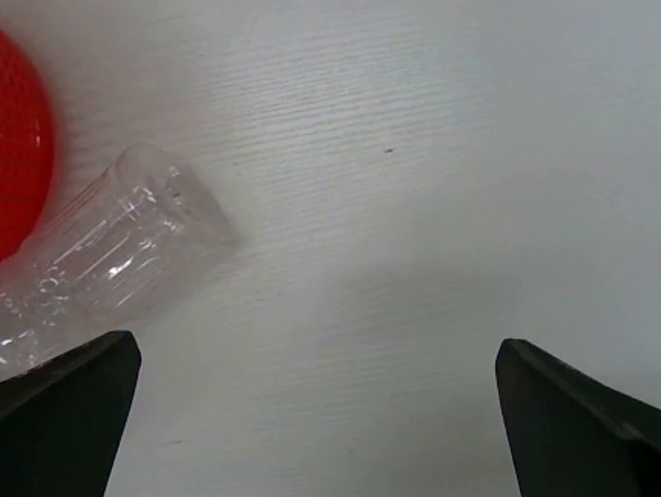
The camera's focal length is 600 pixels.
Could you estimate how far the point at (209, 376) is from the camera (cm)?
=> 35.0 centimetres.
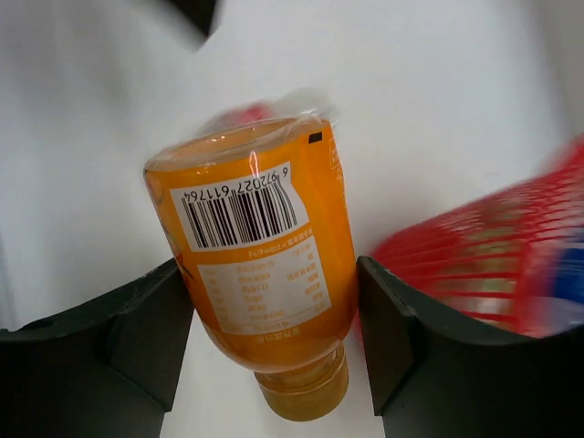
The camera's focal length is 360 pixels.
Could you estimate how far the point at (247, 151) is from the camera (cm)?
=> 9.1 centimetres.
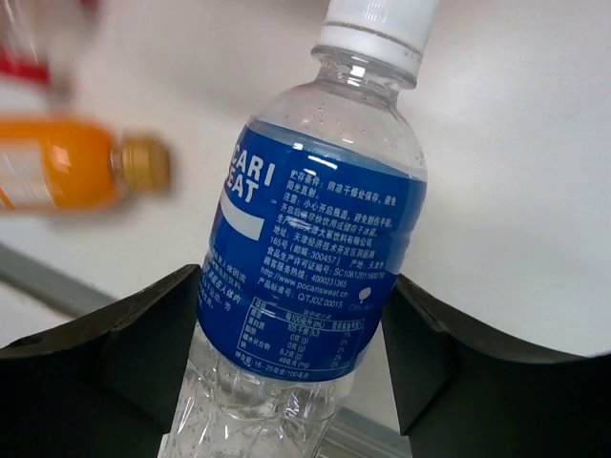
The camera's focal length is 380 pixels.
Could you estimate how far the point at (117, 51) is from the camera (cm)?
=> 27.3 centimetres.
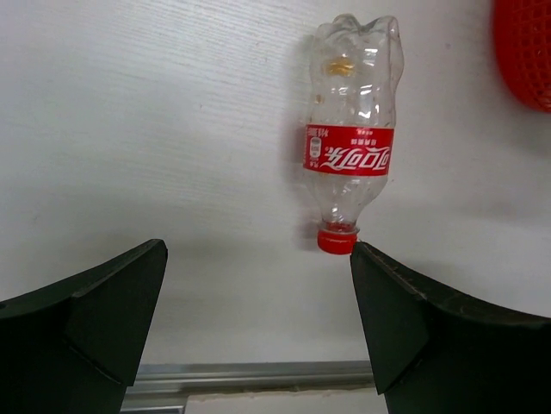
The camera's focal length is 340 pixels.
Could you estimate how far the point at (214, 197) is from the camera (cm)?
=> 25.2 centimetres.
